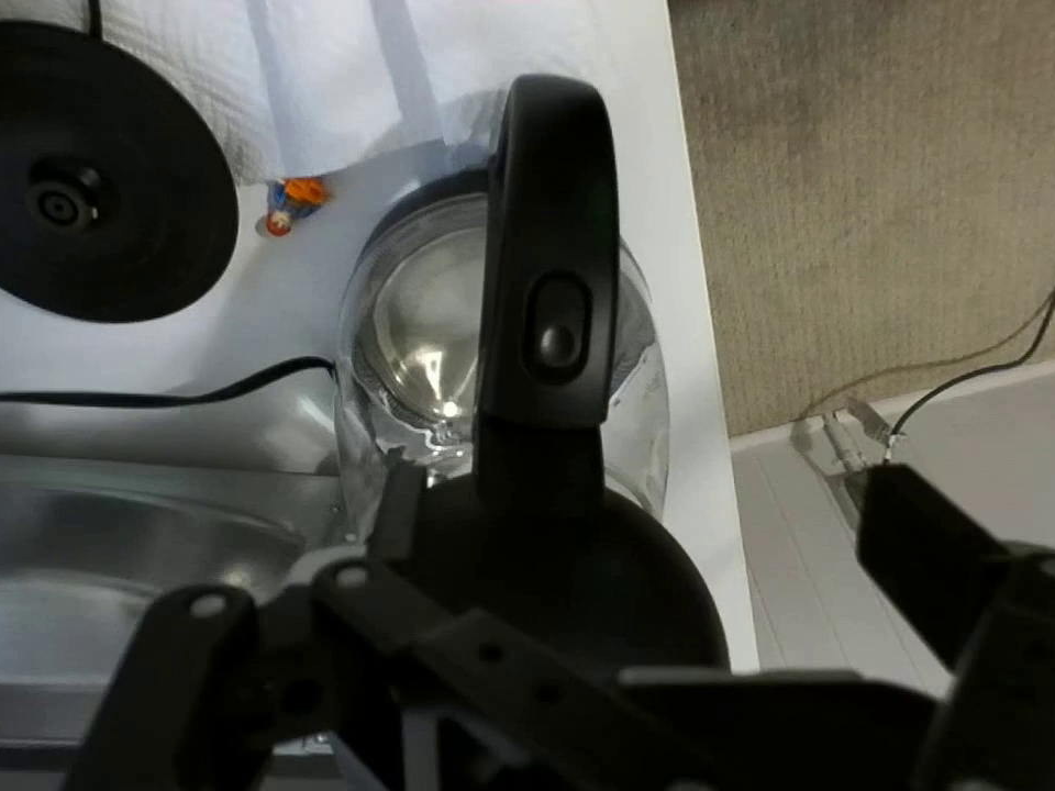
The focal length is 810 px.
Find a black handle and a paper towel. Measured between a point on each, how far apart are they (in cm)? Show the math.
Black handle: pixel (554, 199), depth ≈ 24.6 cm
Paper towel: pixel (324, 84), depth ≈ 33.0 cm
Gap in the image plane ≈ 11.1 cm
Depth gap = 33.0 - 24.6 = 8.4 cm
Distance = sqrt(gap in the image plane^2 + depth gap^2) = sqrt(11.1^2 + 8.4^2) = 13.9 cm
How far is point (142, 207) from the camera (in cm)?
36.8
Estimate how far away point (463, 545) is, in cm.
22.1
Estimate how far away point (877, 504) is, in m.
0.15
